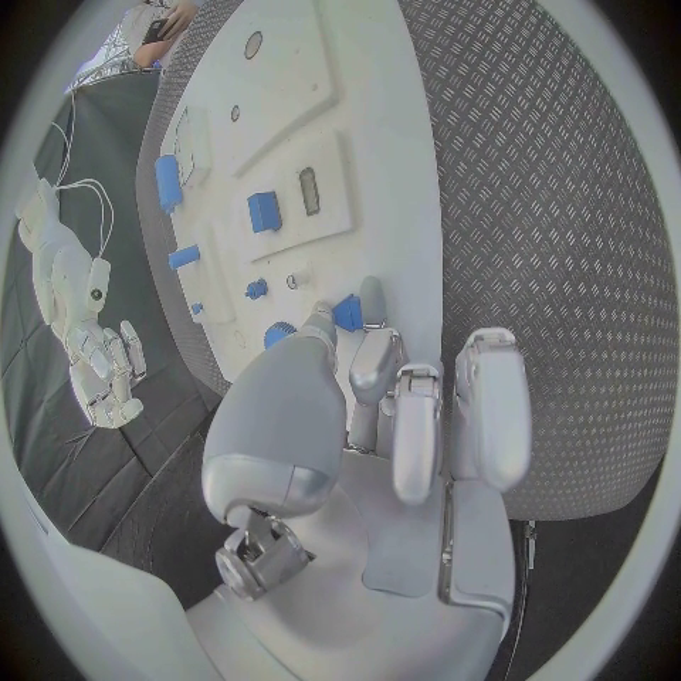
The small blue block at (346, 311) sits 12.3 cm from the camera.
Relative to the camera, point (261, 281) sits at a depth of 17.1 cm.
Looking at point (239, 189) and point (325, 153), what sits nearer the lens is point (325, 153).
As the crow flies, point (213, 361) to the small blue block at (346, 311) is 35.1 cm.
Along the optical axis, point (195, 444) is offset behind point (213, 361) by 44.7 cm.
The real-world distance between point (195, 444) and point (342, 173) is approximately 117.3 cm.
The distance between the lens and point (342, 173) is 9.4 cm.
